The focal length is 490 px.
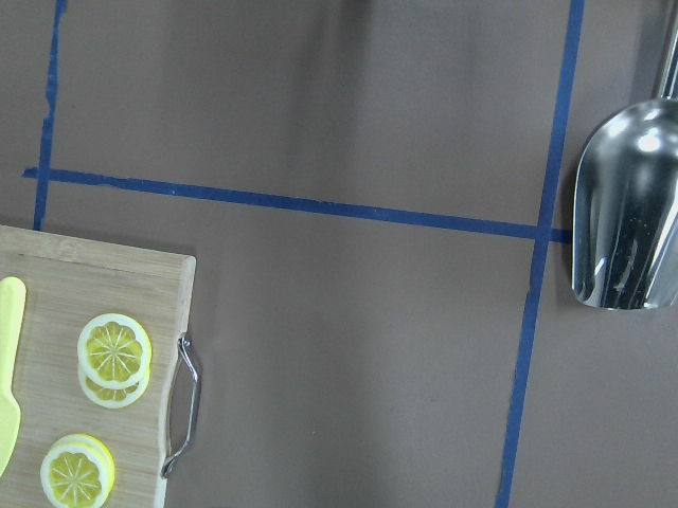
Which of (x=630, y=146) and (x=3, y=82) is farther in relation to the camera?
(x=3, y=82)

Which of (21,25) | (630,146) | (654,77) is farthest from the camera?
(21,25)

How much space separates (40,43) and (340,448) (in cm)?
40.9

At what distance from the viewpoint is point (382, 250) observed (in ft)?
1.241

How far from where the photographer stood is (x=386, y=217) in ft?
1.237

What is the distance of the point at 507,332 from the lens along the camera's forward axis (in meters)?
0.371

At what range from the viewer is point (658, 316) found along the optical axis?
14.14 inches

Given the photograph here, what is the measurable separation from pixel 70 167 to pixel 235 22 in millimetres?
179

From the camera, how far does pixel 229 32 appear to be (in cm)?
38.4

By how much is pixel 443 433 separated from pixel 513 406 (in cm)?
5.7

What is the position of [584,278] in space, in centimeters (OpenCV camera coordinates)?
(17.4, 1.9, 35.0)

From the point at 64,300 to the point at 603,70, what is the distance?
446 millimetres

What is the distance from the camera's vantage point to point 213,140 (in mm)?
388

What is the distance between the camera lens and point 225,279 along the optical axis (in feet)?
1.286

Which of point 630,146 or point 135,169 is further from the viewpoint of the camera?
point 135,169

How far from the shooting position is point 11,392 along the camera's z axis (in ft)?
1.301

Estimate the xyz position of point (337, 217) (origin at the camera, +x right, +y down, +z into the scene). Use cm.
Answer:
(-0.2, -2.7, 38.1)

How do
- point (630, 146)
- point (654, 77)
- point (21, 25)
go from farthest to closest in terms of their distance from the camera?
point (21, 25), point (654, 77), point (630, 146)

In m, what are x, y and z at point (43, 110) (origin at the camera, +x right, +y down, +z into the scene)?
(-0.244, -0.117, 0.402)

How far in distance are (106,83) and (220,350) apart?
23.6 centimetres

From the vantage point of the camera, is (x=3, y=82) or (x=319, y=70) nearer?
(x=319, y=70)

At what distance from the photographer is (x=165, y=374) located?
38.3 centimetres

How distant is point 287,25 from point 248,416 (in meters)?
0.310
